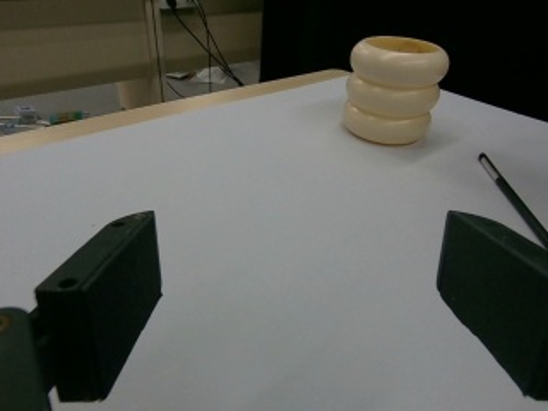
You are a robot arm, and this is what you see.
Q1. Is the holder at 399,89 at less than 30 centimeters from the camera?
(A) Yes
(B) No
A1. B

Q2. The pen at 518,201 nearer to the lens than the surface at 256,89?
(A) Yes
(B) No
A2. A

Q3. distance from camera to the surface at 500,297?
(A) 16.0 centimeters
(B) 4.1 centimeters
(C) 31.8 centimeters
(D) 8.1 centimeters
A3. D

